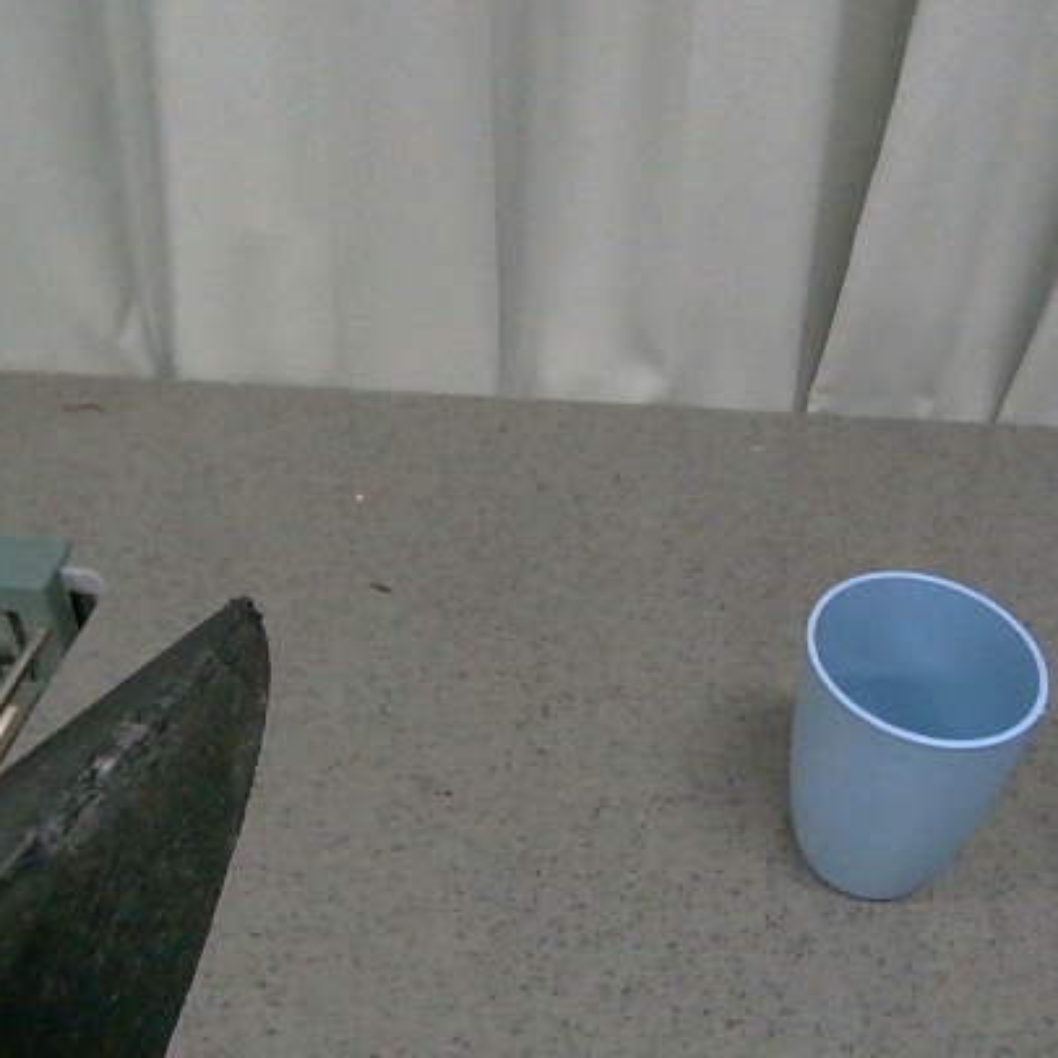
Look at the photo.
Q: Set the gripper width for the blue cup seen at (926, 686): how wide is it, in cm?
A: 7.1cm
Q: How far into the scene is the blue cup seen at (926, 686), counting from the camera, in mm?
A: 394mm
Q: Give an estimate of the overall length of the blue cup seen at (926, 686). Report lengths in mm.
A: 115mm
